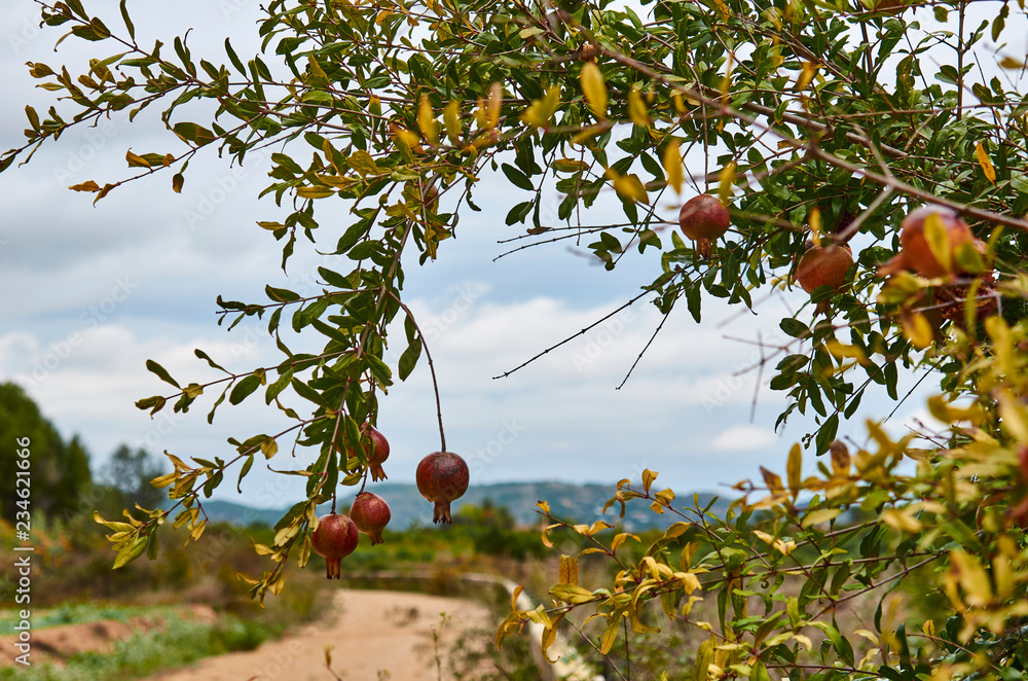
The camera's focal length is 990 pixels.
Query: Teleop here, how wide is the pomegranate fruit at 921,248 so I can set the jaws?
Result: Approximately 6.0 centimeters.
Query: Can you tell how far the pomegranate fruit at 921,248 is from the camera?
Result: Looks like 84.5 centimeters.
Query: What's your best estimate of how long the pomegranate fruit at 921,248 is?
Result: It's about 8.5 centimeters long.
